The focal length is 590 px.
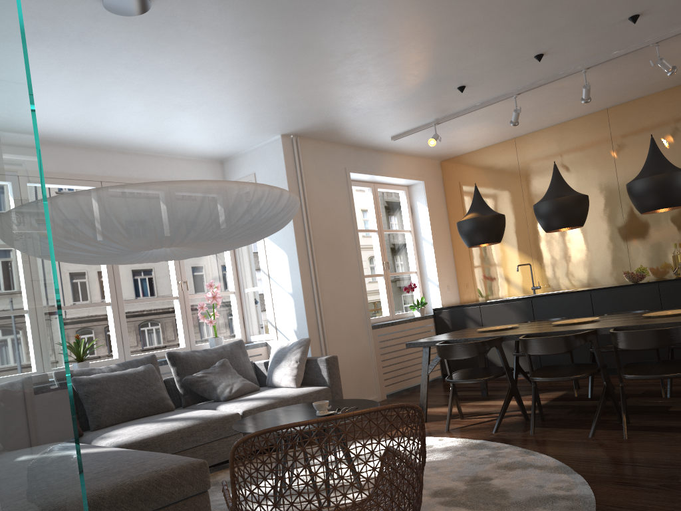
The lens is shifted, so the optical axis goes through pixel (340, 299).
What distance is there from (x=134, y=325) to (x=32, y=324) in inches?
2100

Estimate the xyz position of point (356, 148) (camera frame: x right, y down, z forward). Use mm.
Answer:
(173, -1672, 6514)

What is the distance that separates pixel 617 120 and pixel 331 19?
13.4 ft

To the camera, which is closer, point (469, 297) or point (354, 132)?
point (354, 132)

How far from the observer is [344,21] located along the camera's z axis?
3.62 metres

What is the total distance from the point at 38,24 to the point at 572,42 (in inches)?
144

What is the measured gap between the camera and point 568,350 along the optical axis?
12.5ft

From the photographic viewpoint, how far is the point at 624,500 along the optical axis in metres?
2.68

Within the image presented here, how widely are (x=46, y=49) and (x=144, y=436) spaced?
2405mm

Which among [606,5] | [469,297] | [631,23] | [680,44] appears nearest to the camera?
[606,5]

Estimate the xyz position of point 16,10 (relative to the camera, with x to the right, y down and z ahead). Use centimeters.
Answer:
(-65, -58, 118)

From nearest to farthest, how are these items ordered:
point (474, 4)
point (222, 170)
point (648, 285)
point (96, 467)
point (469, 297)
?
point (96, 467) → point (474, 4) → point (648, 285) → point (222, 170) → point (469, 297)

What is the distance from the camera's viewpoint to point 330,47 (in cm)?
395

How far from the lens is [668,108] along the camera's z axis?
5969mm

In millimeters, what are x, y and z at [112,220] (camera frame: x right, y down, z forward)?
(-929, -322, 2392)

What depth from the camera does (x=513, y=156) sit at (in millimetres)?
7108

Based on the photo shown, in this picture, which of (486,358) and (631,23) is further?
(486,358)

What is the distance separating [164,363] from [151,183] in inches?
124

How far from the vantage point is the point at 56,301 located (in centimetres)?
117

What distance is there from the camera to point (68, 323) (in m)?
50.3

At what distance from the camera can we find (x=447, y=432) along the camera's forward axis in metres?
4.45

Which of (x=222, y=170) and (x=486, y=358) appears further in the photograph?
(x=486, y=358)

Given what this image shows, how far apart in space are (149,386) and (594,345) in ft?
10.6
